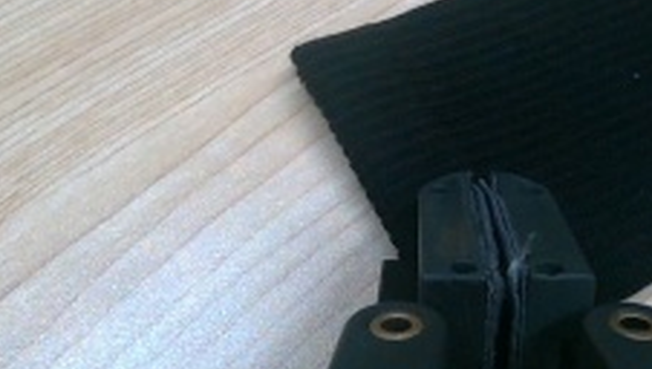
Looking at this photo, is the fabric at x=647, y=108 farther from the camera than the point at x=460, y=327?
Yes.

